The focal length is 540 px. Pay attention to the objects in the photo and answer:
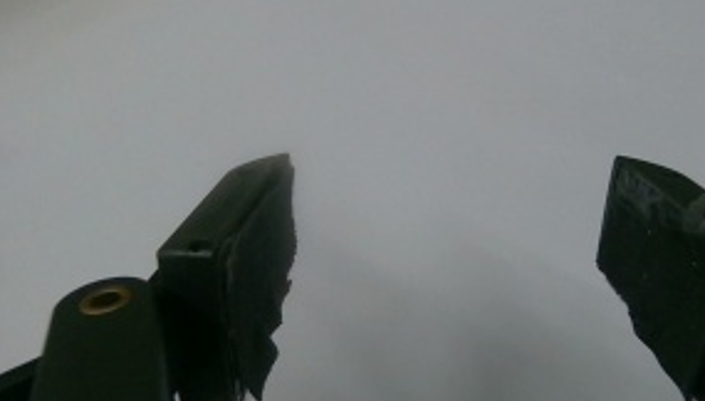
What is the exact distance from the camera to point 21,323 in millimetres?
196

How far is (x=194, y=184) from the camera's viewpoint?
23.0cm

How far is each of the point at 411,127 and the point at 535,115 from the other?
0.191 ft

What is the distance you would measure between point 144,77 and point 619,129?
9.07 inches

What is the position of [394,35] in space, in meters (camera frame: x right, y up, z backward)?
(0.023, 0.089, -0.285)

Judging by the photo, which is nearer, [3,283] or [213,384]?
[213,384]

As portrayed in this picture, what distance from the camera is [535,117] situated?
241 mm

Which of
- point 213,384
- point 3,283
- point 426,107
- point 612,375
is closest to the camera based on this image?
point 213,384

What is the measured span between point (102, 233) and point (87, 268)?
1.5cm

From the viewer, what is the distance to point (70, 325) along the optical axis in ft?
0.214

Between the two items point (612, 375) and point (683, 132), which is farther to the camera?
point (683, 132)

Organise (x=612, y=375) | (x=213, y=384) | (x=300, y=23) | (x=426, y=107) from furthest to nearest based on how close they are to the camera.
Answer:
(x=300, y=23) > (x=426, y=107) > (x=612, y=375) > (x=213, y=384)

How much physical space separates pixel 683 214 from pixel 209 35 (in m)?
0.269

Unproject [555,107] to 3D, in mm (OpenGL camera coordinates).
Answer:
(96, 44, -244)

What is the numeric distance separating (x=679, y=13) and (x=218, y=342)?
0.318 meters

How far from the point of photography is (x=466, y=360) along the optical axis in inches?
6.92

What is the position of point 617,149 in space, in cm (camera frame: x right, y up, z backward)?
(11.6, 2.2, -22.5)

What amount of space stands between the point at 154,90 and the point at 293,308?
0.464 ft

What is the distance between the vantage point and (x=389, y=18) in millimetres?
295

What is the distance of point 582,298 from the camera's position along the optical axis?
0.608 ft

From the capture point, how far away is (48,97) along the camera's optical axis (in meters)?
0.269

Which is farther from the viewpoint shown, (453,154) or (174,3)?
(174,3)

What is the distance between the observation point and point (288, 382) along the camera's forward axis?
176mm
